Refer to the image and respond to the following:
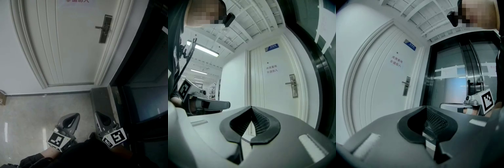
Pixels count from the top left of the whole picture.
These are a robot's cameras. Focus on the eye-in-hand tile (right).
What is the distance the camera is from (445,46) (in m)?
1.142

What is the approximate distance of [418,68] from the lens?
0.987 metres

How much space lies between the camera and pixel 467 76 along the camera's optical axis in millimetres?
578

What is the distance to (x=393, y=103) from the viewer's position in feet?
2.200

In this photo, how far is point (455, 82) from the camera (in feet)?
2.438

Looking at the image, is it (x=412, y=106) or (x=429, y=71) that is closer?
(x=412, y=106)

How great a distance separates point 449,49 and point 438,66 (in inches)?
24.35

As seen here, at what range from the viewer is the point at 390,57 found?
65.4 cm

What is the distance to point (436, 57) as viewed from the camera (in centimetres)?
124.1

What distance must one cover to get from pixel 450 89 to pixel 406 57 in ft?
3.233

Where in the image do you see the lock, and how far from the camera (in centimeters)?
[406, 86], 83.9 centimeters

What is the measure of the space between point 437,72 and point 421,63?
42.9 cm

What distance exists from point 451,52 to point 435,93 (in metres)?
1.080

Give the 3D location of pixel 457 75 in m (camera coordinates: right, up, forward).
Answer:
(0.686, 0.159, 0.742)

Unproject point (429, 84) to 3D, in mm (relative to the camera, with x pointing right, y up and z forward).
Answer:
(222, -19, 1120)

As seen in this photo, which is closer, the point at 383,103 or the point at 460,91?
the point at 383,103

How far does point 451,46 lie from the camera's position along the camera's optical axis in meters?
0.979

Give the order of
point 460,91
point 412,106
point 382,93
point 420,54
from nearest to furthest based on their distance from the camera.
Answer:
point 382,93 → point 460,91 → point 412,106 → point 420,54
